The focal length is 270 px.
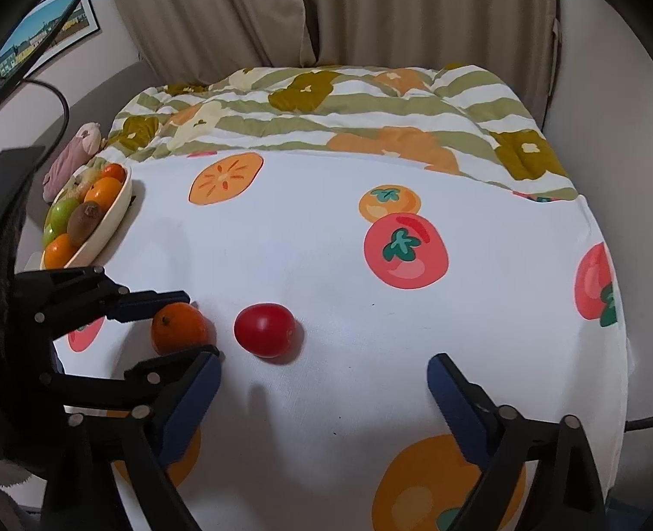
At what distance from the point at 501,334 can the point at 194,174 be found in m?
0.33

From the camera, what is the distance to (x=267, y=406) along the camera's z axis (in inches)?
5.09

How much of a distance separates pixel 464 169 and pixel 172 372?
552 mm

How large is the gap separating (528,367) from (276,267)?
0.587ft

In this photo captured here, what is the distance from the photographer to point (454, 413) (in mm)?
76

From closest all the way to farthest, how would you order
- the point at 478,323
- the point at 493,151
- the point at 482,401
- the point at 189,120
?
1. the point at 482,401
2. the point at 478,323
3. the point at 493,151
4. the point at 189,120

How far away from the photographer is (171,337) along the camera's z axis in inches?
5.15

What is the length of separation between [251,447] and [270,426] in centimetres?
1.8

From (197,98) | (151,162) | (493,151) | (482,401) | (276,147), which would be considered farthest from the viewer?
(197,98)

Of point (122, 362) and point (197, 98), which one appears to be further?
point (197, 98)

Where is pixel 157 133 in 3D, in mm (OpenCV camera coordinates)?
(-679, -552, 824)

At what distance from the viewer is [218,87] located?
108.3 cm

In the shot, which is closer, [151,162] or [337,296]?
[337,296]

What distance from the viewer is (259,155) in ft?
0.87

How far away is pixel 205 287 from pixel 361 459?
0.15 metres

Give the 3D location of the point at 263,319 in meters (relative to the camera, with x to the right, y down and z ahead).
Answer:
(-0.033, 0.028, 0.133)

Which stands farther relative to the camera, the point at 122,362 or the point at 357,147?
the point at 357,147

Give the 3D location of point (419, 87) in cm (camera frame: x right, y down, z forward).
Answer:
(32.2, -62.3, 73.0)

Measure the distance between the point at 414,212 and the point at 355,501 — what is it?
0.634 ft

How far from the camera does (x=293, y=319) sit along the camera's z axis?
14.2 centimetres

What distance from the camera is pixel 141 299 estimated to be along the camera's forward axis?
13.6 cm

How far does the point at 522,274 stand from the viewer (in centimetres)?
15.0

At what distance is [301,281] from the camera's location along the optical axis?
0.17 metres
